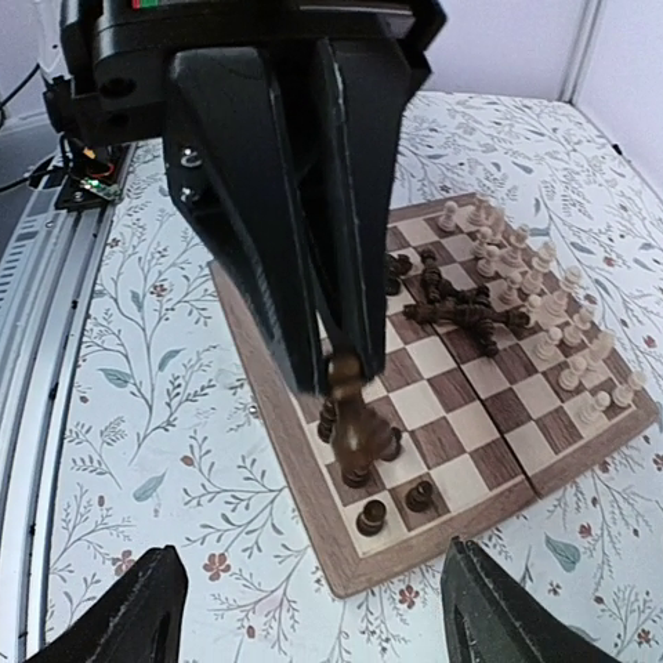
The approach depth from the fingertips to the board at pixel 493,434 is about 18 cm.
Horizontally, the board at pixel 493,434 is offset from the gripper to the right.
